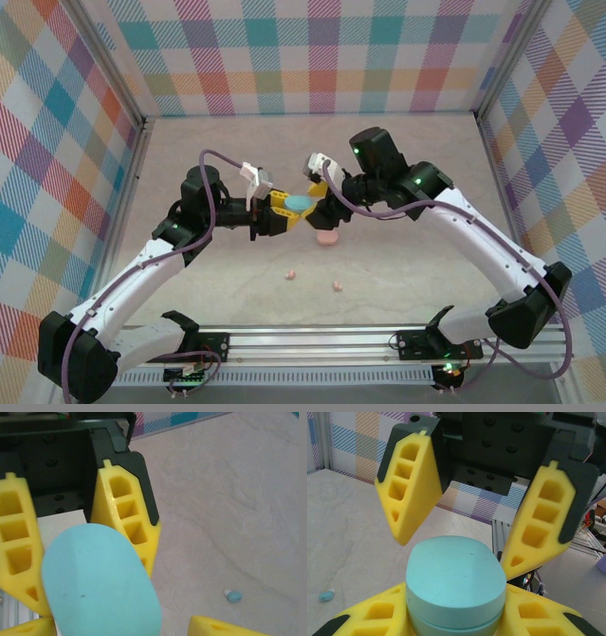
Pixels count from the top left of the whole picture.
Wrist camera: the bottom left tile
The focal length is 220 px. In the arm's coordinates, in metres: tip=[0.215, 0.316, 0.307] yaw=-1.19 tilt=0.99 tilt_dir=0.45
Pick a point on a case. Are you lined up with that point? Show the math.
Case: at (101, 598)
Where the gripper would land if it went straight down: (121, 628)
Gap right in the image ≈ -0.006 m
Gap up in the image ≈ 0.008 m
Image right, in the arm's axes = (cos(yaw), sin(yaw)) = (cos(-1.19), sin(-1.19)) = (0.372, -0.928)
Image up, in the arm's axes = (-sin(yaw), cos(yaw)) = (0.928, 0.372)
Move = gap right × image right + gap up × image up = -0.006 × (0.372, -0.928) + 0.008 × (0.928, 0.372) = (0.005, 0.009) m
Target = tip + move = (0.215, 0.316) + (0.005, 0.009) = (0.220, 0.325) m
Distance to move = √(0.005² + 0.009²) = 0.010 m
Lined up (within 0.02 m)? 0.010 < 0.02, so yes
